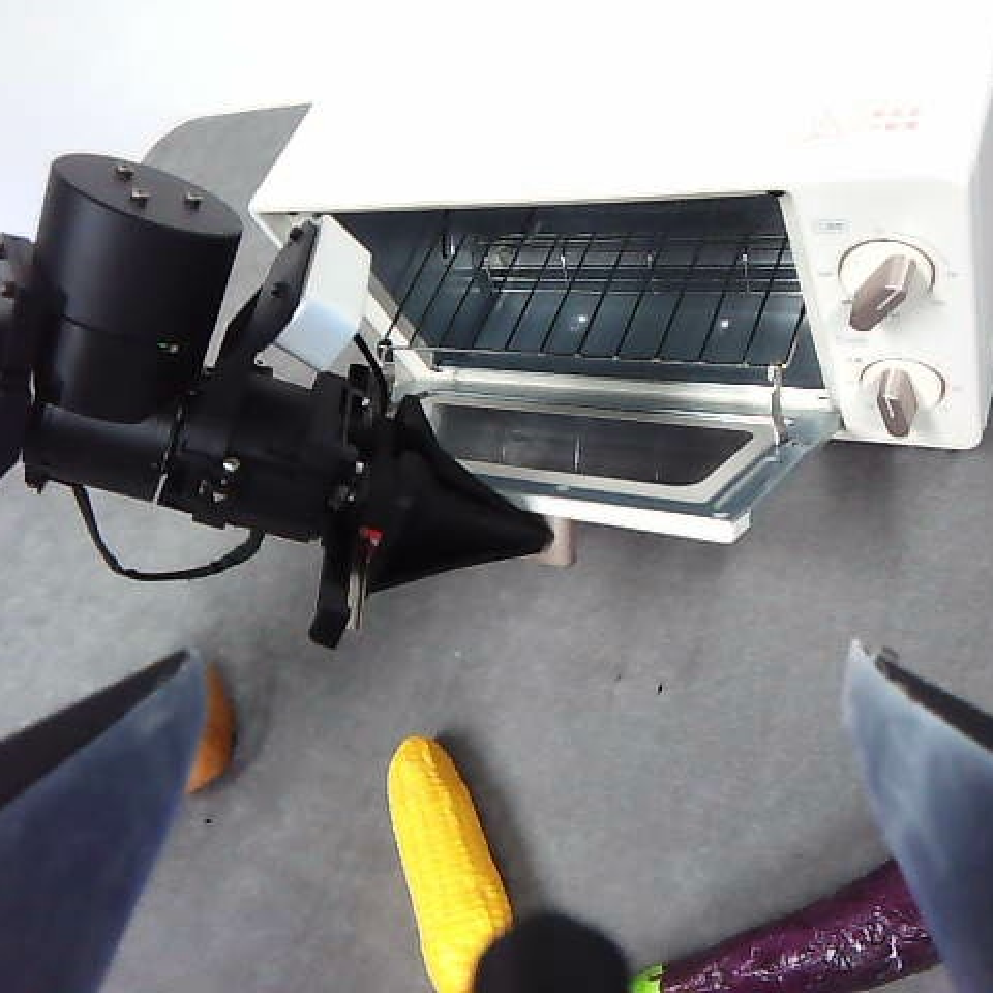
The arm sets a ruler down so it separates the eggplant from the corn cob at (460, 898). Which side of the ruler is the eggplant on in the image, left or right?
=> right
If the eggplant and the corn cob swapped places, on which side of the corn cob would the eggplant then be in the image, right or left?
=> left
